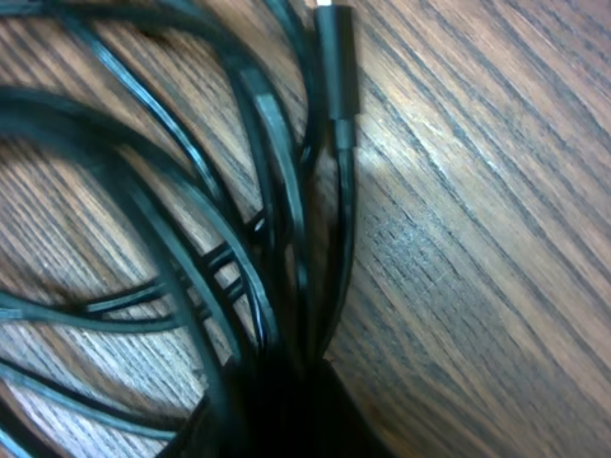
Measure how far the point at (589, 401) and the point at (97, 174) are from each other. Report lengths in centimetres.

approximately 13.2 cm

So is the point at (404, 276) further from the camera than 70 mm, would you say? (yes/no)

yes

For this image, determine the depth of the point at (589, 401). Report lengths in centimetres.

approximately 9.9 cm

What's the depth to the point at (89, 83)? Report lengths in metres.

approximately 0.106 m

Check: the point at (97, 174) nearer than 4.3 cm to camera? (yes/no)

no

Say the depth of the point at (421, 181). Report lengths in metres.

approximately 0.102 m

